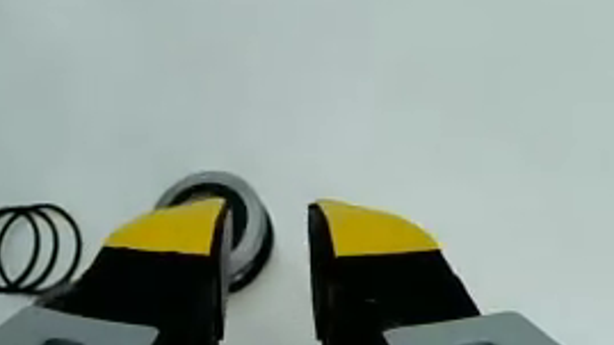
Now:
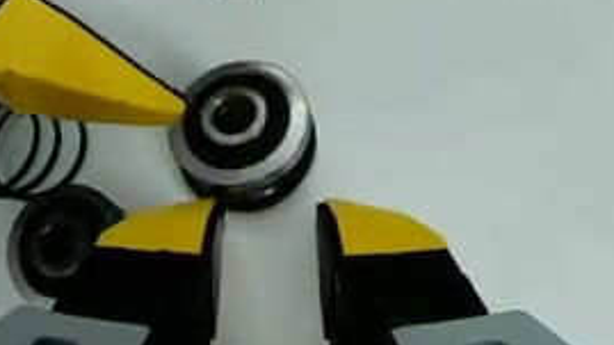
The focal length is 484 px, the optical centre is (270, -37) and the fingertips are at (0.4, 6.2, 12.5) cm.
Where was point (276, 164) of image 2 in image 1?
[241, 256]
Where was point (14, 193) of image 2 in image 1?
[22, 289]
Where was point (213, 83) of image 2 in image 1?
[188, 191]
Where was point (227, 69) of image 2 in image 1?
[199, 179]
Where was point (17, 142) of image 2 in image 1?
[21, 244]
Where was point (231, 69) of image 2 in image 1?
[205, 180]
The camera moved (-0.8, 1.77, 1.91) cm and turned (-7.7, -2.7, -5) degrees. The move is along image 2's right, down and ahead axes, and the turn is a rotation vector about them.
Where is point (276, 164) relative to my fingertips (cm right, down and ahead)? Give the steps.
Match in image 1: (241, 256)
Lens distortion: too large to triangulate
Depth by eye: about 11.9 cm
Right of the camera: about 0.2 cm
Down from the camera: about 5.2 cm
Offset = (right, down, depth) - fingertips = (0.2, 5.2, 11.9) - (0.4, 6.2, 12.5) = (-0.2, -1.0, -0.6) cm
Is that point where the fingertips would close? yes
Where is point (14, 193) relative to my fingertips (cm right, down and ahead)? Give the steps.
Match in image 1: (22, 289)
Lens distortion: too large to triangulate
Depth by eye: about 14.3 cm
Right of the camera: about -9.2 cm
Down from the camera: about 8.3 cm
Offset = (right, down, depth) - fingertips = (-9.2, 8.3, 14.3) - (0.4, 6.2, 12.5) = (-9.6, 2.1, 1.8) cm
Is that point where the fingertips would close? no
